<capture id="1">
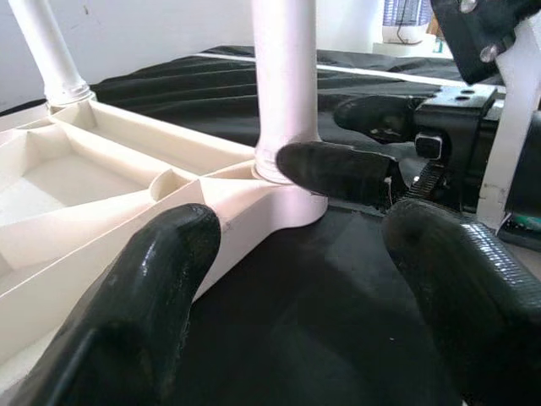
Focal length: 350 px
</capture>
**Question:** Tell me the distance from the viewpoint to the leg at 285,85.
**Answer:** The leg at 285,85 appears at a camera distance of 17.6 cm.

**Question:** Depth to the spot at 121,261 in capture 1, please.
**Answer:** In camera coordinates, the spot at 121,261 in capture 1 has a depth of 6.8 cm.

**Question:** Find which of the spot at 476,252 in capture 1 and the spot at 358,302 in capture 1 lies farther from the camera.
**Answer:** Given the spot at 476,252 in capture 1 and the spot at 358,302 in capture 1, the farther one from the lens is the spot at 358,302 in capture 1.

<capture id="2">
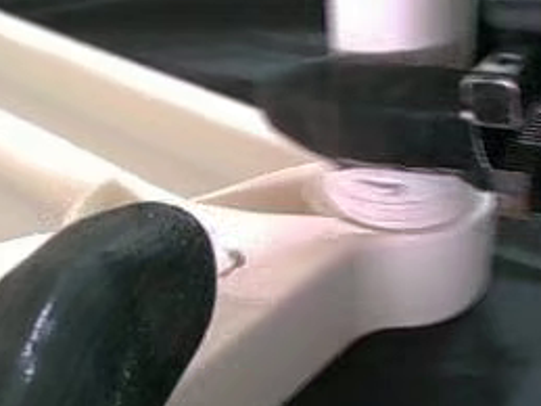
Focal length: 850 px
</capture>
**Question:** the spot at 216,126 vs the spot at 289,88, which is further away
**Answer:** Depth comparison of the spot at 216,126 and the spot at 289,88: the farther is the spot at 216,126.

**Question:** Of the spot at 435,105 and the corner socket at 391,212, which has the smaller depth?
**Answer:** In the depth comparison of the spot at 435,105 and the corner socket at 391,212, the closer one is the spot at 435,105.

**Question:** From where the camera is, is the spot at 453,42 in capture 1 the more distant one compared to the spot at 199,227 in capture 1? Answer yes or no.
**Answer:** Yes

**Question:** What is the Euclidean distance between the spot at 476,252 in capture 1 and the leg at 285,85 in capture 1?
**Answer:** distance from the spot at 476,252 in capture 1 to the leg at 285,85 in capture 1 is roughly 13.5 cm

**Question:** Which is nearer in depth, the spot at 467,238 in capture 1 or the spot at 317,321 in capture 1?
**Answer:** Of the two, the spot at 467,238 in capture 1 and the spot at 317,321 in capture 1, the one nearest the camera is the spot at 467,238 in capture 1.

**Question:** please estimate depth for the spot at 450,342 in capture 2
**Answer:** Along the camera's viewing axis, the spot at 450,342 in capture 2 is 24.0 cm out.

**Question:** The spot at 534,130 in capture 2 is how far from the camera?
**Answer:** Seen from the camera, the spot at 534,130 in capture 2 lies at a depth of 17.5 cm.

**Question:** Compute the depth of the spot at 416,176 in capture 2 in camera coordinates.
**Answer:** The distance between the lens and the spot at 416,176 in capture 2 is 20.0 cm.

